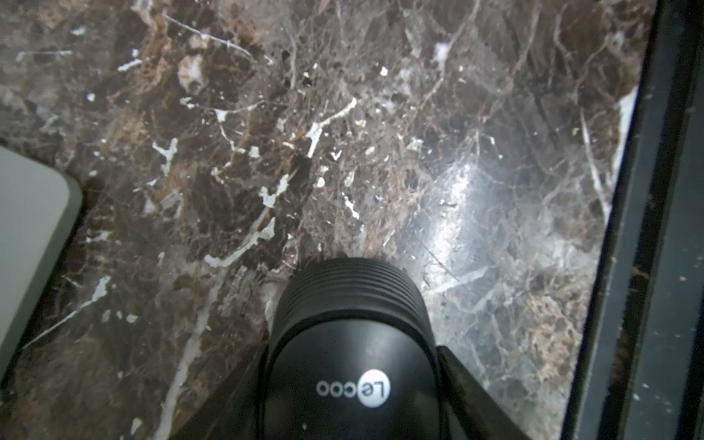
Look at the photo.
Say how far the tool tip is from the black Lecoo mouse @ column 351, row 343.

Approx. 29 mm.

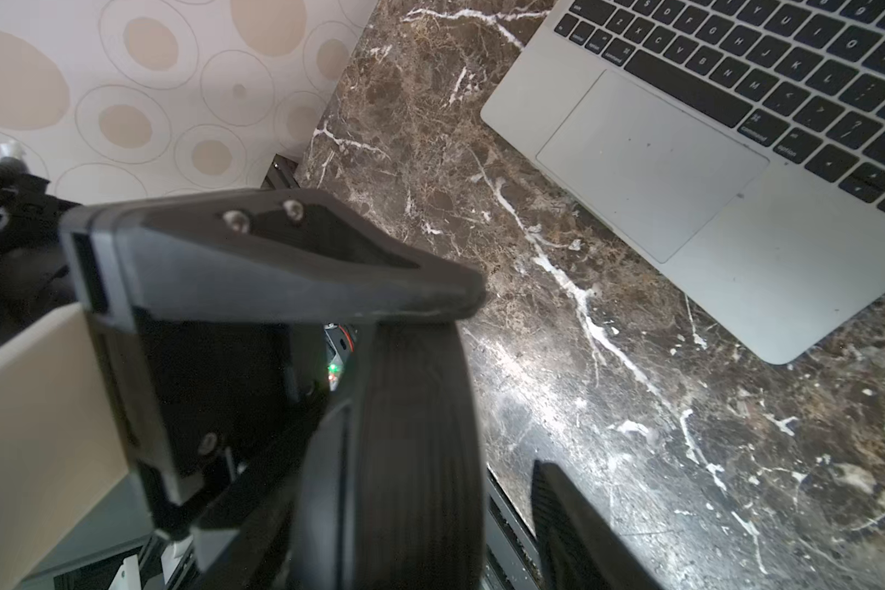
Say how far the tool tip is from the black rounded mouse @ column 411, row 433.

Approx. 38 mm.

